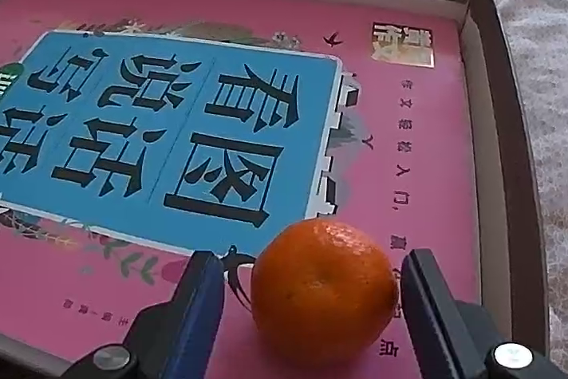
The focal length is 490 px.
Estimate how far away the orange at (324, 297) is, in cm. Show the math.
Physical span ≈ 3.7 cm
Opposite edges: (270, 243), (371, 344)
Span in the image = sqrt((371 - 270)^2 + (344 - 243)^2) = 143 px
Depth = focal length * physical span / span in the image = 490 * 3.7 / 143 = 12.7 cm
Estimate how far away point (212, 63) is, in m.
0.224
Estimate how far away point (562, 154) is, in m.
0.199
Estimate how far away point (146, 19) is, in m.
0.249
